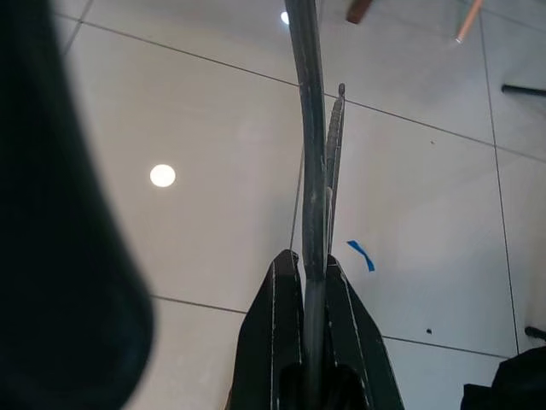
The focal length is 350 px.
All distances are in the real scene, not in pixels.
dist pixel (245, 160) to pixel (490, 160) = 76.1 centimetres
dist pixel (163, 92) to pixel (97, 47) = 20.0 centimetres
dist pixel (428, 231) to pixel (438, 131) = 32.7 centimetres
